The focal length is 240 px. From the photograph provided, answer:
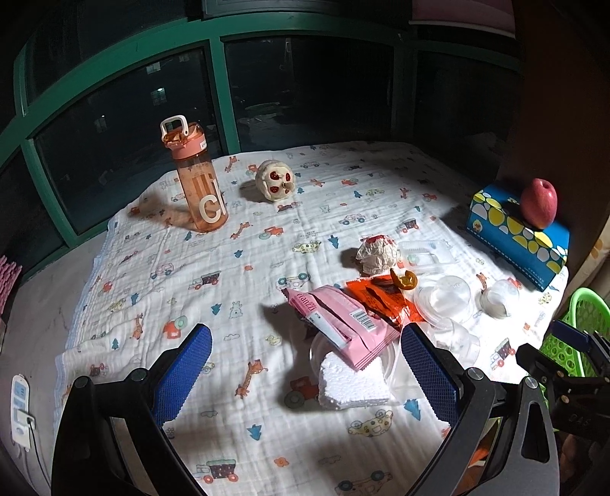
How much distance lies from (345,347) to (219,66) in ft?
2.109

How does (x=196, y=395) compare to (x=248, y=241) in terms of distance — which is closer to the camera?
(x=196, y=395)

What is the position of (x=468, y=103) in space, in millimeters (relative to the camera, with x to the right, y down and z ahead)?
(496, -471, 459)

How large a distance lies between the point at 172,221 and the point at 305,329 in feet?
1.339

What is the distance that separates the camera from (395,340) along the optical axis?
9.24 inches

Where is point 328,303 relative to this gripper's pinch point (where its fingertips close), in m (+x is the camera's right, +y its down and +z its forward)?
(0.027, 0.014, 0.127)

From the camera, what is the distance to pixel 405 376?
223 millimetres

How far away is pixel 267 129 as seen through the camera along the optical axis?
1.936ft

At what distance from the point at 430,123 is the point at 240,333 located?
85.3 centimetres

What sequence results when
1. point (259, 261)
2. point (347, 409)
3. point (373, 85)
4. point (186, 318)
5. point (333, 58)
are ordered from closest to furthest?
point (347, 409) < point (186, 318) < point (259, 261) < point (333, 58) < point (373, 85)

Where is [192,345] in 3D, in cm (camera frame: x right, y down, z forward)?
(-5.0, 3.8, 9.1)

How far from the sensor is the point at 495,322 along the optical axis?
244 millimetres

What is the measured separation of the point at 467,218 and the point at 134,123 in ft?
2.777

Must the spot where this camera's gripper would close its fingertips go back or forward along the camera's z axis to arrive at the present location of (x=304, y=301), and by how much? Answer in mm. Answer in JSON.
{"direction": "forward", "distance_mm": 126}

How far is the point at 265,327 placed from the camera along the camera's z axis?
28.7 centimetres

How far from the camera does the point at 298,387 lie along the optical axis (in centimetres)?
22.9

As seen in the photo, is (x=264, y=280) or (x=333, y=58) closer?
(x=264, y=280)

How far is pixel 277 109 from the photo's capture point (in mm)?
561

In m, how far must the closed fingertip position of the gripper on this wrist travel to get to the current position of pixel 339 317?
0.120

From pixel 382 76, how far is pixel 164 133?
2.326 ft

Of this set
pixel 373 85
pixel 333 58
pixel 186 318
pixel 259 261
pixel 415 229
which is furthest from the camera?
pixel 373 85

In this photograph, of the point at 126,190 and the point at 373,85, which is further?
the point at 373,85

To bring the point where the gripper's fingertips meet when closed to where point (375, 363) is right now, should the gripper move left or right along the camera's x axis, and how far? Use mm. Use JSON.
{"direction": "right", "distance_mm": 70}

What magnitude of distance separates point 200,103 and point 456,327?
0.712 meters

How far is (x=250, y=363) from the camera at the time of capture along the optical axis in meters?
0.252

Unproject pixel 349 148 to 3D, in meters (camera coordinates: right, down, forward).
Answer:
(0.144, -0.351, 0.676)

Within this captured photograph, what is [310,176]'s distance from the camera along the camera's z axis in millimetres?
579
